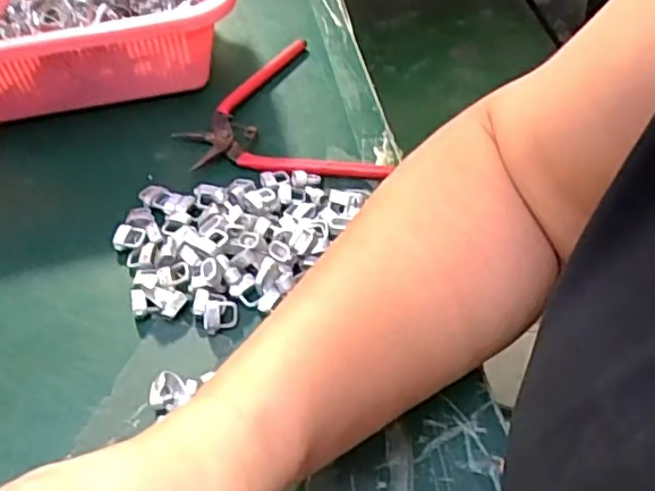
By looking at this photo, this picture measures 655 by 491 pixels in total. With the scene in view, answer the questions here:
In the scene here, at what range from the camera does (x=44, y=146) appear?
1.444 feet

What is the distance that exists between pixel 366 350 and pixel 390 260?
4.2 cm

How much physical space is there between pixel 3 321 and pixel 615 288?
293mm

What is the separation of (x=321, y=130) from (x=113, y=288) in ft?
0.547

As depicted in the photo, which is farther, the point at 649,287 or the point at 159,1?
the point at 159,1

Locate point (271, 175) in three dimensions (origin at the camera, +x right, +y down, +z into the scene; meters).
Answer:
(-0.033, -0.041, 0.406)

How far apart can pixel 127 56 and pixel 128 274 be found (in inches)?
5.59

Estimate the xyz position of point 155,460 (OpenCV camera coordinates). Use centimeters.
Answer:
(-4.9, 6.1, 19.9)

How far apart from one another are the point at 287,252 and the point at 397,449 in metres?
0.113

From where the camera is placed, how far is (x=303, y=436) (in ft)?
0.772

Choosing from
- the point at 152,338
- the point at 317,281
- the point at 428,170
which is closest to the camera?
the point at 317,281

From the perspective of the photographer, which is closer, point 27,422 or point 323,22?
point 27,422

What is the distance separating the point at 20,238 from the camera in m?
0.393

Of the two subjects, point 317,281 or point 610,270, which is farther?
point 317,281

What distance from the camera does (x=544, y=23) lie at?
197.8cm

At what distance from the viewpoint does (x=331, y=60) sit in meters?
0.497

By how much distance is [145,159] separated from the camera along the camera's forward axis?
1.412 ft

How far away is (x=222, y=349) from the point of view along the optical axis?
0.338 meters

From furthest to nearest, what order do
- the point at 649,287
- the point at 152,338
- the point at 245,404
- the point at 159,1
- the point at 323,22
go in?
the point at 323,22 → the point at 159,1 → the point at 152,338 → the point at 245,404 → the point at 649,287

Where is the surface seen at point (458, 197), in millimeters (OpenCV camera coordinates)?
(55, -20, 297)

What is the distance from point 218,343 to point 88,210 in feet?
0.425

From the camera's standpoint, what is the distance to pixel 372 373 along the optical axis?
25.6 centimetres

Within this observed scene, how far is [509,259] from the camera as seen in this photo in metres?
0.290
